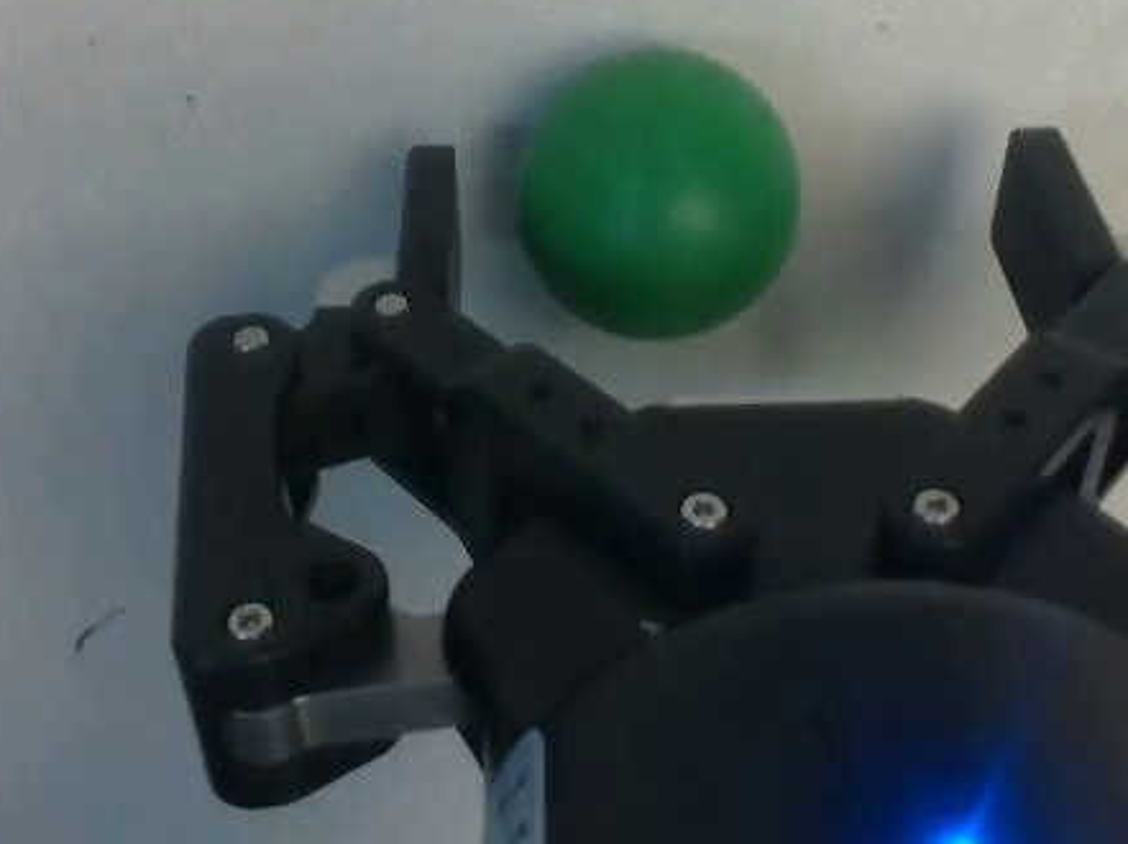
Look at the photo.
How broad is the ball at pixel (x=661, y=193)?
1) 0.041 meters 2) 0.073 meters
1
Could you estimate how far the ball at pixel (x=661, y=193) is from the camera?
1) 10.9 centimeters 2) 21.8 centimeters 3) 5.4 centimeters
2
